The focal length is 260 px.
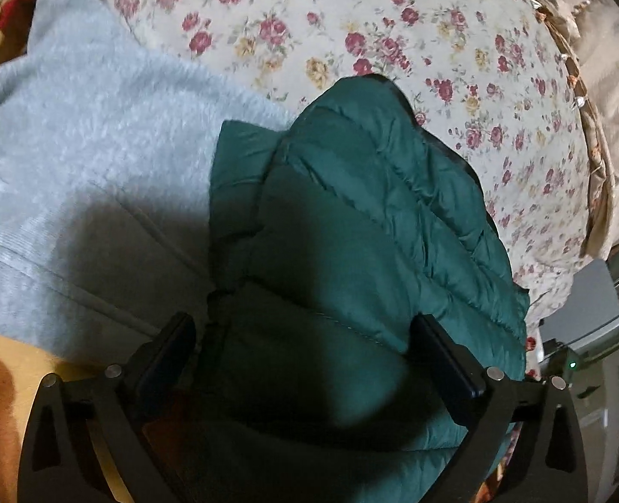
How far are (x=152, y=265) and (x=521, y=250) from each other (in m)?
0.595

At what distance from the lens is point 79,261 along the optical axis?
0.067 metres

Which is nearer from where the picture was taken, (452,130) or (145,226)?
(145,226)

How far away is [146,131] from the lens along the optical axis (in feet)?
0.356

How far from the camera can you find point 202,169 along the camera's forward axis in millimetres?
134

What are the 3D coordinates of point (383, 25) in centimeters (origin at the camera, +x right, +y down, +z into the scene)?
(7.6, -22.5, 18.5)

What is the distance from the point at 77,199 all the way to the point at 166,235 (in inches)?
1.86

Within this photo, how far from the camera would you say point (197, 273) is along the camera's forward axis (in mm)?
117

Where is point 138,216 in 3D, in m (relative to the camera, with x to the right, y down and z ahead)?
(-0.073, -0.015, 0.096)

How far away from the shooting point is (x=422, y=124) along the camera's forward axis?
237mm

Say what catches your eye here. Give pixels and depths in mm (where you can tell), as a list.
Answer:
- flowered sheet [393,30]: 188 mm
- green puffer jacket [350,223]
- light grey fleece [71,159]

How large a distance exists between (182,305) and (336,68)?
226mm

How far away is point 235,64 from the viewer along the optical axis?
0.174 metres

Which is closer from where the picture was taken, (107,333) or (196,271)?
(107,333)

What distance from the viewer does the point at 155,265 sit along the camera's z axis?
10.1 cm

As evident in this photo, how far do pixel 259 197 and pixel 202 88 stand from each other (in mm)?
103

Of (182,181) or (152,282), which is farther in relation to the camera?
(182,181)

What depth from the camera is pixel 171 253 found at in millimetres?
110
